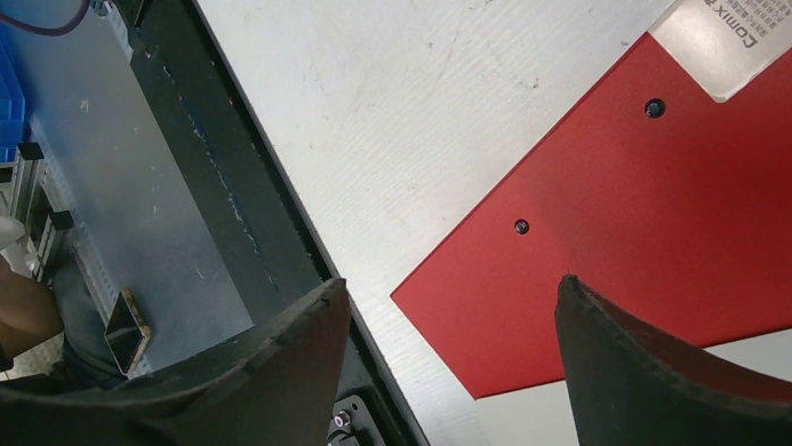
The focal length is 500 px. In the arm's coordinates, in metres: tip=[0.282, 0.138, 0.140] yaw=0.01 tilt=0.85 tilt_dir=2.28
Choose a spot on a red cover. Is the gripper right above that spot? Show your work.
Red cover: pixel (738, 212)
Going straight down, the gripper lands at: (588, 219)
Offset right in the picture ≈ 0.061 m
Offset up in the picture ≈ 0.012 m
Picture right, in the arm's axes = (cos(yaw), sin(yaw)) = (cos(0.01), sin(0.01)) = (1.000, 0.010)
Picture up, in the arm's axes = (-sin(yaw), cos(yaw)) = (-0.010, 1.000)
Move = offset right * picture right + offset up * picture up = 0.061 * (1.000, 0.010) + 0.012 * (-0.010, 1.000) = (0.061, 0.013) m
New position = tip + move = (0.282, 0.138) + (0.061, 0.013) = (0.343, 0.151) m
Length of the move = sqrt(0.061^2 + 0.013^2) = 0.062 m
Lined up (within 0.02 m)? 0.062 >= 0.02, so no
